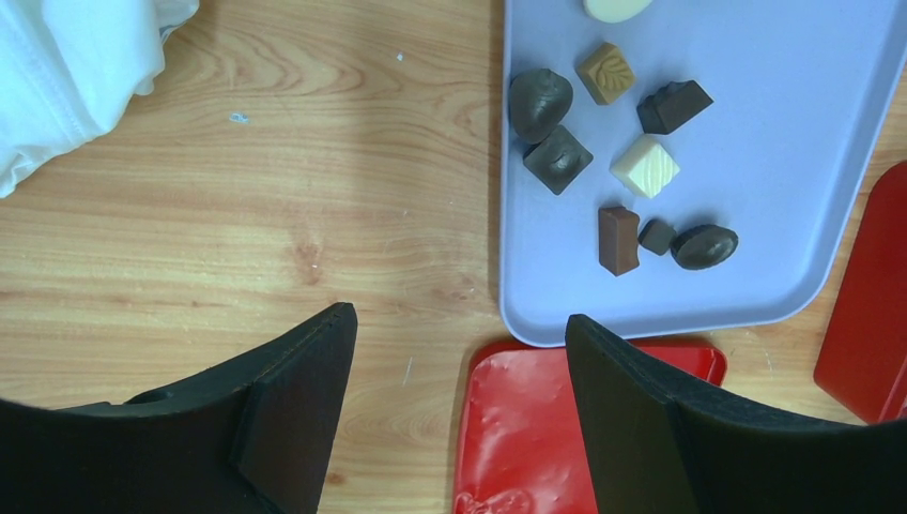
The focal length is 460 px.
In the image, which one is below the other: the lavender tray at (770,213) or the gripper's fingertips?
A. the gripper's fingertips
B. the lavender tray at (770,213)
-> A. the gripper's fingertips
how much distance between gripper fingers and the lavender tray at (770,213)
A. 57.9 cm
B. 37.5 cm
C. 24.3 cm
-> C. 24.3 cm
